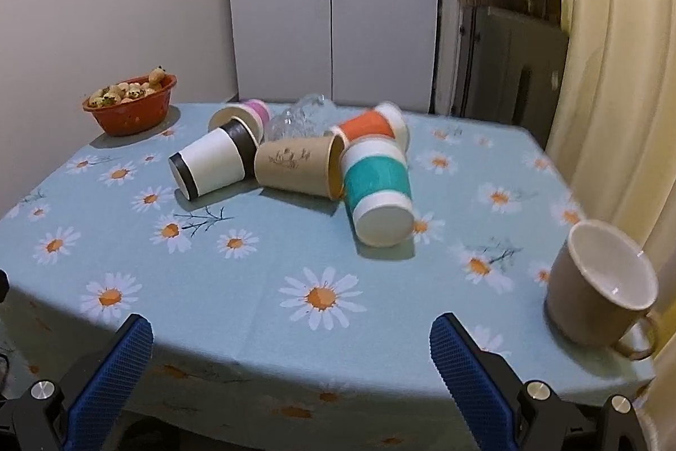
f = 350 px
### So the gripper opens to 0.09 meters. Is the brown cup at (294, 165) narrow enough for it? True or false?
true

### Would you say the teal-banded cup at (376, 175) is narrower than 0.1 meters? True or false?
true

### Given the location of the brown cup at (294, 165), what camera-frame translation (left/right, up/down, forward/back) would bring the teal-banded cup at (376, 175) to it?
left: 0.072 meters, then up: 0.017 meters, then forward: 0.049 meters

